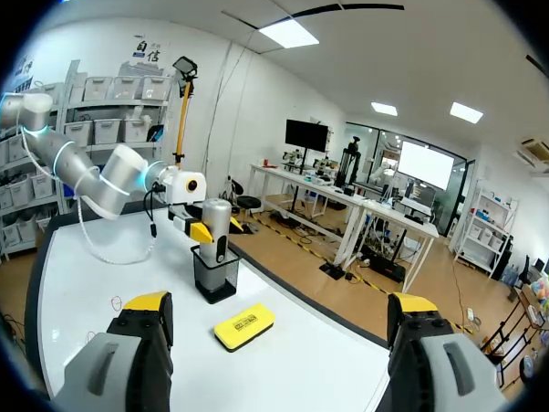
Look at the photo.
The z-distance from the camera to the spot at <258, 66> is 2.5 m.
The image puts the spot at <371, 242> at a depth of 2.4 m.
The segment joining the spot at <171, 119> and the spot at <341, 139> has a length of 4.9 m.
Comparing how far the spot at <341, 139> and the spot at <336, 59> are from the camera, the farther is the spot at <341, 139>.
Looking through the camera, the spot at <267, 216> is about 2.9 m away.
The distance of the spot at <320, 306> from the spot at <258, 66> is about 3.3 m.
Going straight from the spot at <267, 216> to the spot at <371, 242> covers 1.6 m.
Of the spot at <320, 306> and the spot at <171, 119>, nearest the camera position is the spot at <320, 306>.
